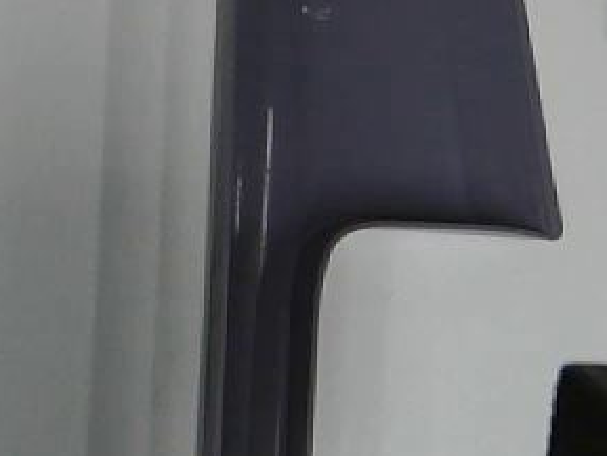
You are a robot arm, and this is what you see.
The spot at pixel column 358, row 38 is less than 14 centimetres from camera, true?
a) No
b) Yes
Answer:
a
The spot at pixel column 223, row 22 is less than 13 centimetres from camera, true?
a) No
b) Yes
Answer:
a
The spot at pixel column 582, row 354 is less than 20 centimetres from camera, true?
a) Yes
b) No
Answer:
b
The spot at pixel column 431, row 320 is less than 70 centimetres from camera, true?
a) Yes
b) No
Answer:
a
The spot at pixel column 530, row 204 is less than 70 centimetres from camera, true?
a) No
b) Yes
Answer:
b
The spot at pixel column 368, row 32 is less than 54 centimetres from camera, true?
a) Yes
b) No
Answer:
a
